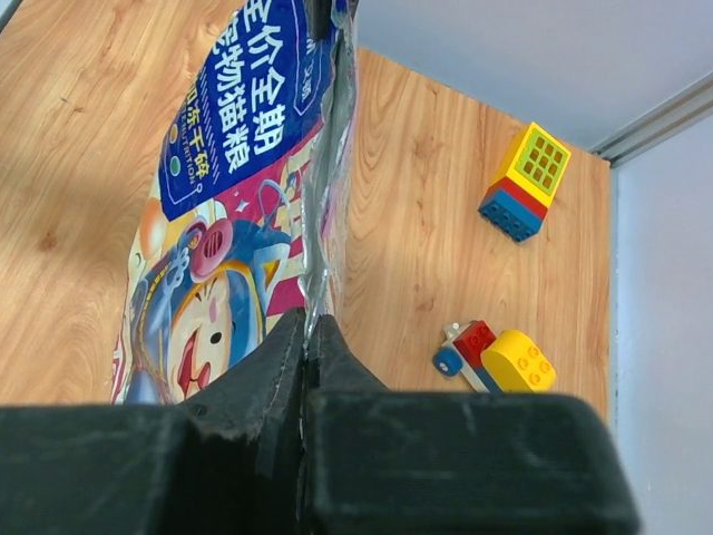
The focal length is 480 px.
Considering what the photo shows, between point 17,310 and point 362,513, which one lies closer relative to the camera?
point 362,513

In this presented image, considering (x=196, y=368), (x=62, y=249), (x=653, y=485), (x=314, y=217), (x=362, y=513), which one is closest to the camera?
(x=362, y=513)

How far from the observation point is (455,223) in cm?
54.5

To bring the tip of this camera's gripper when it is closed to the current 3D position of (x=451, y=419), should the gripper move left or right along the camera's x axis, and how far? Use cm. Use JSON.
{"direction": "right", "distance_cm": 2.1}

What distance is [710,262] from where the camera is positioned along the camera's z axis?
52.7 cm

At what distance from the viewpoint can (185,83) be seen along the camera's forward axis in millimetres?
471

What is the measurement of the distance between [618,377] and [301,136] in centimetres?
53.8

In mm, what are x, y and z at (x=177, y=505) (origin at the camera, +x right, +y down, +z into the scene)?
(-13, 17, 34)

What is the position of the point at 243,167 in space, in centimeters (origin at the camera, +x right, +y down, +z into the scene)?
(-5.4, -4.7, 22.3)

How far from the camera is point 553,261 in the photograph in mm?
583

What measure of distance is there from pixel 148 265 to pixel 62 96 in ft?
0.833

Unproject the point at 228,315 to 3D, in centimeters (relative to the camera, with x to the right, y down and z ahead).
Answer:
(-5.3, 2.0, 19.4)

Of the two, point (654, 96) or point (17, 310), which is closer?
point (17, 310)

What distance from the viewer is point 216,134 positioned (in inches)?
9.29

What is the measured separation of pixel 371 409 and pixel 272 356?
0.073 meters

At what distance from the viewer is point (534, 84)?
634mm

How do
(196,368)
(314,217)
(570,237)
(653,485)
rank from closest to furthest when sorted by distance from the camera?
(314,217), (196,368), (653,485), (570,237)

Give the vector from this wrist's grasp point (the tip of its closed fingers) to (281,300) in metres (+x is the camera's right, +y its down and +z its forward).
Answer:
(-0.012, -0.006, 0.017)

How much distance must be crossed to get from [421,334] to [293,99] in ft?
1.084

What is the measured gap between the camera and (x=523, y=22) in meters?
0.559

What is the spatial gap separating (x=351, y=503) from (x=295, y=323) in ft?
0.331

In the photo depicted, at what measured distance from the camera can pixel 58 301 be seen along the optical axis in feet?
1.215

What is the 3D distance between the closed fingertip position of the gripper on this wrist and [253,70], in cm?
13.7

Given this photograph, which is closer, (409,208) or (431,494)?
(431,494)

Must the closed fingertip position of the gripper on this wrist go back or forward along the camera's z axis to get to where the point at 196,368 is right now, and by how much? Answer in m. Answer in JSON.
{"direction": "forward", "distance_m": 0.051}

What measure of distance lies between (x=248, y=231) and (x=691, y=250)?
0.545m

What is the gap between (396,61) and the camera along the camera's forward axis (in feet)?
2.090
